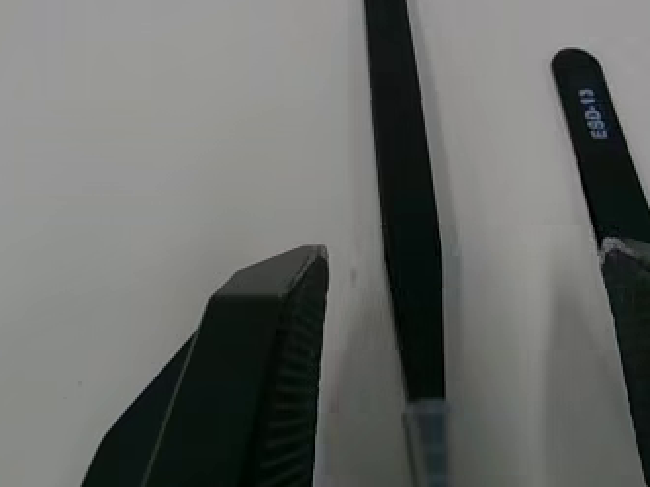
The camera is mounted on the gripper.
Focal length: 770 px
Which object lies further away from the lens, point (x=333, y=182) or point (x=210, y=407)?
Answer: Point (x=333, y=182) is more distant.
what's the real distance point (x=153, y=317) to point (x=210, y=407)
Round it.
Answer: Roughly 5 cm in a straight line.
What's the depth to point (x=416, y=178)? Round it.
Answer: 13 cm from the camera.
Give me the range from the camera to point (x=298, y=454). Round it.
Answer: Somewhere near 8 cm.
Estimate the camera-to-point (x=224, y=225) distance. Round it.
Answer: 12 cm, roughly.
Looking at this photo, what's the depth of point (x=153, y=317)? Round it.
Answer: Around 12 cm.
